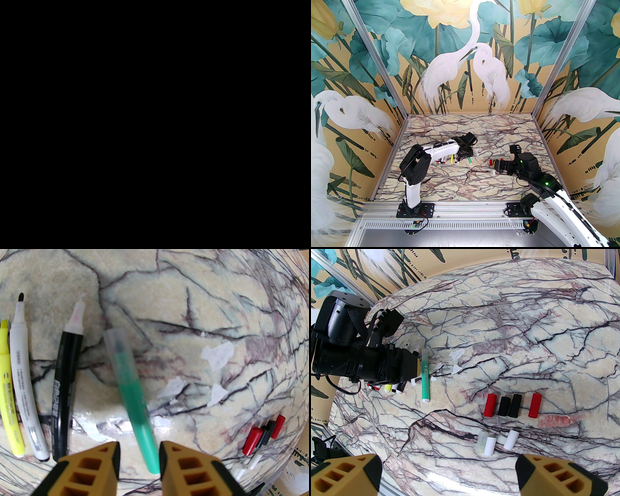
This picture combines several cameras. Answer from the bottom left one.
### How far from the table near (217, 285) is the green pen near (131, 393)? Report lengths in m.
0.114 m

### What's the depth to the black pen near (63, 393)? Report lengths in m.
0.094 m

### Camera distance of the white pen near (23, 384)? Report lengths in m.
0.088 m

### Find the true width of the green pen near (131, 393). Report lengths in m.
0.014 m

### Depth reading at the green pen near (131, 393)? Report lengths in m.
0.104 m

